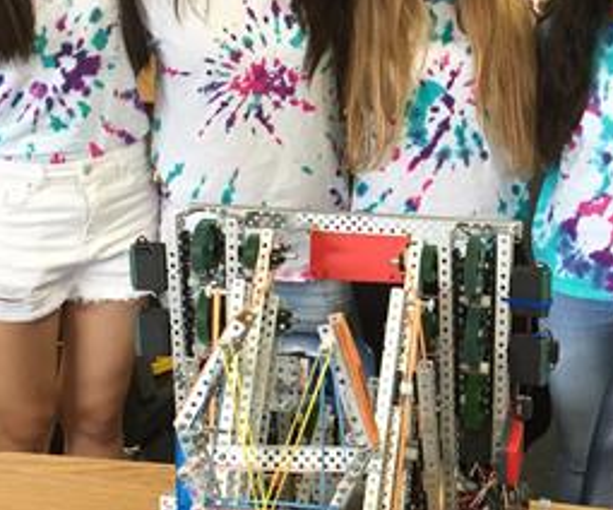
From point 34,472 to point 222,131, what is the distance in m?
0.64

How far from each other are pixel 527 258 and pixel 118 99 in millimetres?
940

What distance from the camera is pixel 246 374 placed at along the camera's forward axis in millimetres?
1406

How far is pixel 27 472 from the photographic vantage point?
185cm

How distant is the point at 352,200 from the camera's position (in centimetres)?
222

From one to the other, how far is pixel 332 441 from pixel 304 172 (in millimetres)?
730

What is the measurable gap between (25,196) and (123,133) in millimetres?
191

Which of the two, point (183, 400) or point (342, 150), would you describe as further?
point (342, 150)

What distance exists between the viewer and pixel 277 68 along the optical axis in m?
2.14

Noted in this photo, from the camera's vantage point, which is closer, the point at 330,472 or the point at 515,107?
the point at 330,472

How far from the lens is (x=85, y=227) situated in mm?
2131

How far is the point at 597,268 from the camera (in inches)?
80.9

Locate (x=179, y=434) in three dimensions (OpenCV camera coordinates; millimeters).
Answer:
(-137, 195, 1398)

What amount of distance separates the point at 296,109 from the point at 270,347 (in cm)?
79

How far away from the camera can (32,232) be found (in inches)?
83.5

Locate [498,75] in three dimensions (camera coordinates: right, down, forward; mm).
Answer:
(310, -289, 2034)

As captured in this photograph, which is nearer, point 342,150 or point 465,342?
point 465,342

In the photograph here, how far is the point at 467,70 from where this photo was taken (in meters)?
2.06

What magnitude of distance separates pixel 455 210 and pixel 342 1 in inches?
16.3

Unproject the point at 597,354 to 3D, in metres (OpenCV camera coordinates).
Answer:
(0.50, 0.17, 2.13)

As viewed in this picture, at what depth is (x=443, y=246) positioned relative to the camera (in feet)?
4.51
